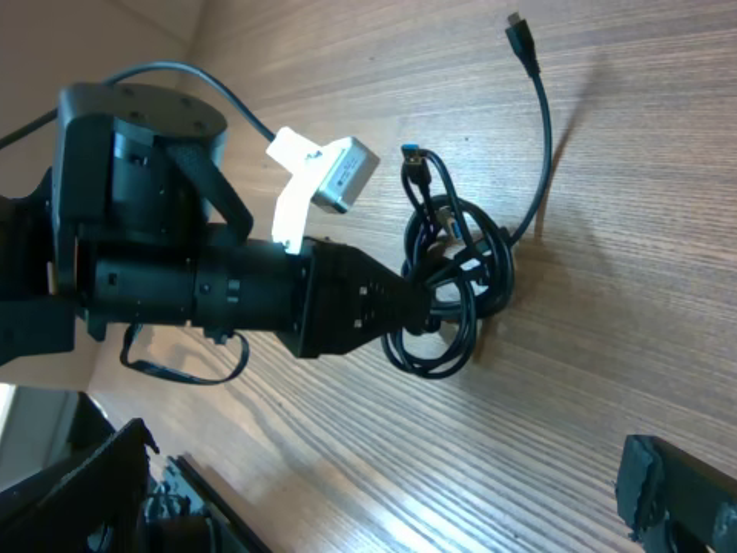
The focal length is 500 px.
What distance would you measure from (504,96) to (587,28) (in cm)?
7.8

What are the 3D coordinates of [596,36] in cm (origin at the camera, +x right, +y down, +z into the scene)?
(17.2, -18.1, 36.5)

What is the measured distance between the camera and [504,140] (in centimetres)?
40.5

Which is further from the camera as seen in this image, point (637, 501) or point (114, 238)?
point (114, 238)

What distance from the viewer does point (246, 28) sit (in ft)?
2.609

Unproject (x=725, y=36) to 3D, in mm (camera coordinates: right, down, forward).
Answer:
(227, -153, 302)

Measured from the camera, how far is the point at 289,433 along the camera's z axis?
0.516 meters

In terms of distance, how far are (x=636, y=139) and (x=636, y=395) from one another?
0.171 meters

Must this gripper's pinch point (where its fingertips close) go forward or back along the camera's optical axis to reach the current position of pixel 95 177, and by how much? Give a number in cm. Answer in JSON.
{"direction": "forward", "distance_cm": 13.0}

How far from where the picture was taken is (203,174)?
0.776 feet

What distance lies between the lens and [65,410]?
6.868 feet

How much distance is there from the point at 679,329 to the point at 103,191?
12.56 inches

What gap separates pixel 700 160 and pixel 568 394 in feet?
0.557

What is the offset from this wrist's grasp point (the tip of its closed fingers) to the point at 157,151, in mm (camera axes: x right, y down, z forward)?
(-98, -90, 130)

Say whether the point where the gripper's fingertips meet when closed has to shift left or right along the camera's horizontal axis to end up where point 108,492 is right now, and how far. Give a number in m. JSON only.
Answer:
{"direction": "left", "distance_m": 0.047}

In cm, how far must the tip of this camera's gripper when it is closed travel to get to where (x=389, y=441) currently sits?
34.6

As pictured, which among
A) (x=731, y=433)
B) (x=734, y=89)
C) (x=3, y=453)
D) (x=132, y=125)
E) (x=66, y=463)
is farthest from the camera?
(x=3, y=453)

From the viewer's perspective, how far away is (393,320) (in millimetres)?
329

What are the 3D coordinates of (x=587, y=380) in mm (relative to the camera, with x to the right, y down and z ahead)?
(144, 68, 320)

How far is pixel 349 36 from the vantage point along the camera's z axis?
0.592m

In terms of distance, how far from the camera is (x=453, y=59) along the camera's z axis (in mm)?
464

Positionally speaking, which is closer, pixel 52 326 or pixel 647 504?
pixel 647 504

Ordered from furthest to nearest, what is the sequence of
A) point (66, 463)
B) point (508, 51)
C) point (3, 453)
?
1. point (3, 453)
2. point (508, 51)
3. point (66, 463)

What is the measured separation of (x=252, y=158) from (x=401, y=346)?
0.415 meters

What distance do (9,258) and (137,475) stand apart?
0.189m

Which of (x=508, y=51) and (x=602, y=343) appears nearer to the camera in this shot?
(x=602, y=343)

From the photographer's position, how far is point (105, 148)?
0.221 meters
